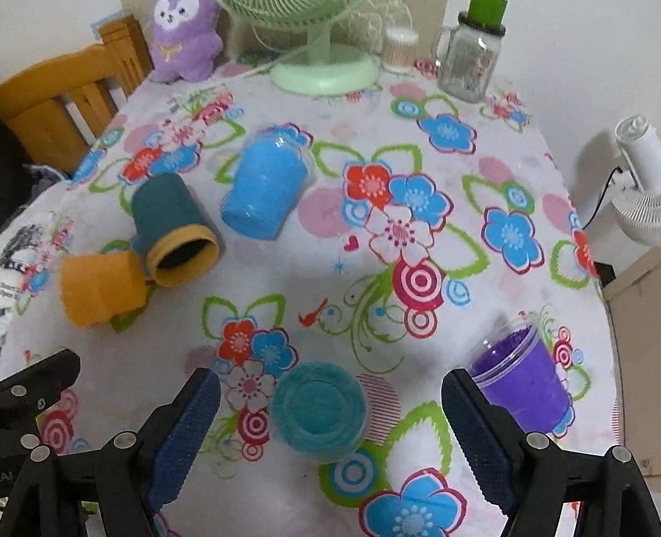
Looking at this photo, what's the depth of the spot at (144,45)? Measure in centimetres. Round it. 46 centimetres
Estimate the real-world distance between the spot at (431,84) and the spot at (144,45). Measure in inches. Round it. 22 inches
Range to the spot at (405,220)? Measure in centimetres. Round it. 32 centimetres
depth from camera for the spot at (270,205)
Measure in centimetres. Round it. 27 centimetres
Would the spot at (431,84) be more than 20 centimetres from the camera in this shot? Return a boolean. True
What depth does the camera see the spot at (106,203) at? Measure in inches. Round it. 13 inches
